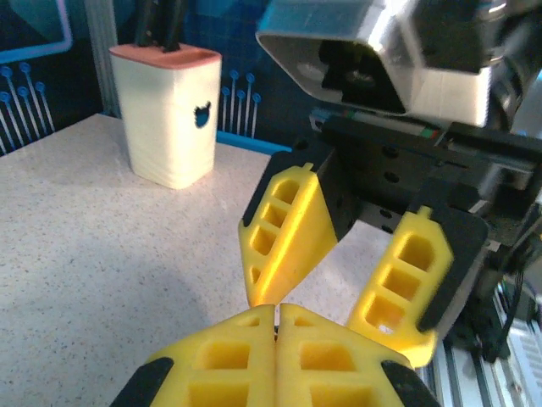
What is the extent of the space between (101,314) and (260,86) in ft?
1.75

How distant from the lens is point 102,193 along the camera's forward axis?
0.53 m

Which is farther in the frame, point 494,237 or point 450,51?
point 494,237

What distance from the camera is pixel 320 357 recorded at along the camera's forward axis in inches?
2.83

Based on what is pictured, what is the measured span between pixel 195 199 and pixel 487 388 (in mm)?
448

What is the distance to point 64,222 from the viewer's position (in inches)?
18.11

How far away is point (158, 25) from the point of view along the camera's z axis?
0.50m

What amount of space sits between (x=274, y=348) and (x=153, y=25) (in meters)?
0.55

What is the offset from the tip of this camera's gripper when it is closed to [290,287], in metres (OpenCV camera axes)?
(0.008, 0.004, 0.057)

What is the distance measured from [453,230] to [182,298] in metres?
0.34

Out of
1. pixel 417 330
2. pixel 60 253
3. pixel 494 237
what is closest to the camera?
pixel 417 330

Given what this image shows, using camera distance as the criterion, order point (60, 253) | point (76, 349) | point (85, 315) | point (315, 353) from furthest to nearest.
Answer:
point (60, 253) → point (85, 315) → point (76, 349) → point (315, 353)

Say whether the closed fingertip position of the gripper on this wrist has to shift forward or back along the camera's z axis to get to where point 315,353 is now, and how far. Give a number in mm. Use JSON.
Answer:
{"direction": "back", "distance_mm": 22}

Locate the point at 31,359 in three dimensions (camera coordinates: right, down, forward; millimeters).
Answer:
(-225, 147, 306)

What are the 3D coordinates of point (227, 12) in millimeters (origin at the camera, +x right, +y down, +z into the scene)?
(-86, -376, 645)

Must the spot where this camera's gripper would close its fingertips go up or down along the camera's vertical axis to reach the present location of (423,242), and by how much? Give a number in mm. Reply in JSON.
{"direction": "up", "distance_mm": 21}

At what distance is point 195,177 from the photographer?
0.58 metres

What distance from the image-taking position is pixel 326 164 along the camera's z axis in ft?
0.46

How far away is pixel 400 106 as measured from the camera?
0.375 feet

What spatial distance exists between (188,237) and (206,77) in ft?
0.79

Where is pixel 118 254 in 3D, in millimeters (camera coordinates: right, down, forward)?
(-196, 67, 424)

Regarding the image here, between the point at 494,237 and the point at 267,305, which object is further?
the point at 494,237

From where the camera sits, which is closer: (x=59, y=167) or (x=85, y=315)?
(x=85, y=315)

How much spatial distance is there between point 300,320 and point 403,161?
8.0 centimetres

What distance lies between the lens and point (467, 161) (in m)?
0.11

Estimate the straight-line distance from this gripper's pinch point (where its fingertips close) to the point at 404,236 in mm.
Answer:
52

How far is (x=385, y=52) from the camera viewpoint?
0.265 feet
